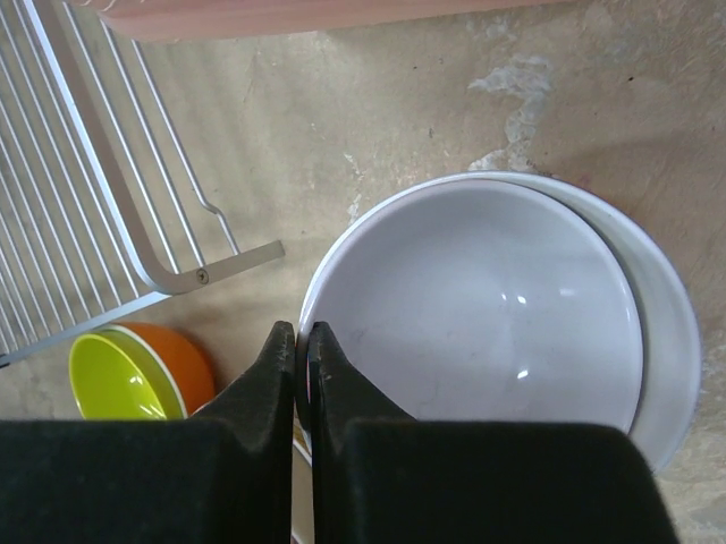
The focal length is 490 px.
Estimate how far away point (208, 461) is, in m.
0.033
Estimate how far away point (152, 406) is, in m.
0.380
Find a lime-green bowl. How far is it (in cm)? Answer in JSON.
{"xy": [108, 380], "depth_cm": 37.4}
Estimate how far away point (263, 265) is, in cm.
31.3
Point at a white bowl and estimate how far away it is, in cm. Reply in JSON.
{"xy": [488, 306], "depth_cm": 15.7}
